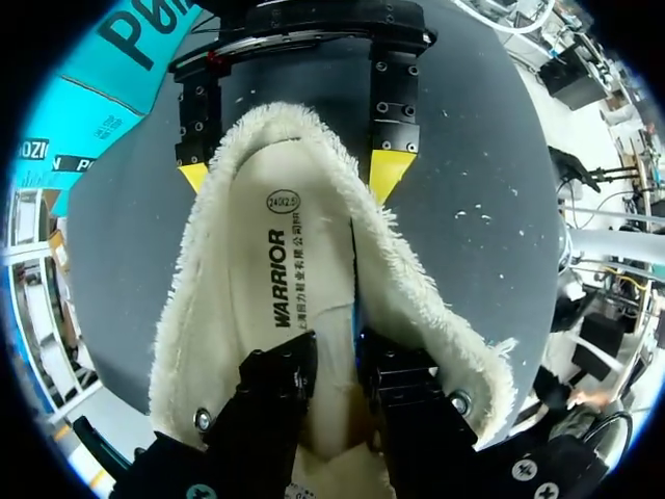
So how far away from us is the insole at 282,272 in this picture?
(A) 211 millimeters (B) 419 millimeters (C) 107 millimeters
C

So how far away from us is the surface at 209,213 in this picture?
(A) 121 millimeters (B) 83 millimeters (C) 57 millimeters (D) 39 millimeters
B

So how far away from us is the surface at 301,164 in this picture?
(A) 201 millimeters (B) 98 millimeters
B

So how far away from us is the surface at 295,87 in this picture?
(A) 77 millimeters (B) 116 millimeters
B

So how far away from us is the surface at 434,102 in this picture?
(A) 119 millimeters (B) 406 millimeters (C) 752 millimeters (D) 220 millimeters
A

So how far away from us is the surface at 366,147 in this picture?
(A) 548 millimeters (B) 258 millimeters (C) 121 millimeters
C

